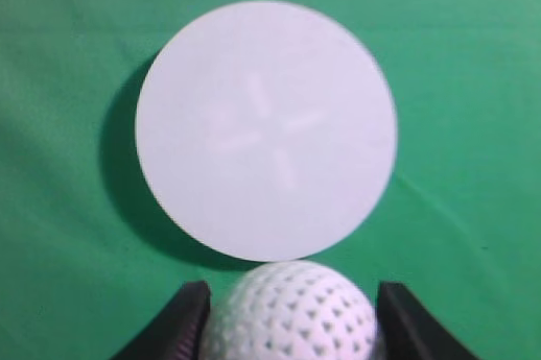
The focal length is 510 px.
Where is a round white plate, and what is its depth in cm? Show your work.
Location: (267, 132)
Opposite edges: (136, 130), (397, 130)
Apparent size = 397 − 136 = 261 px
Actual size ≈ 12.0 cm
Depth = focal length × actual size ÷ apparent size = 510 × 12.0 ÷ 261 = 23.4 cm
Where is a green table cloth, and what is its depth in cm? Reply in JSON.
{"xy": [497, 49], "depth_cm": 24.4}
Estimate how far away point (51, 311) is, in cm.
24.1
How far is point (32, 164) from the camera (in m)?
0.244
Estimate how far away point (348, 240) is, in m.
0.242
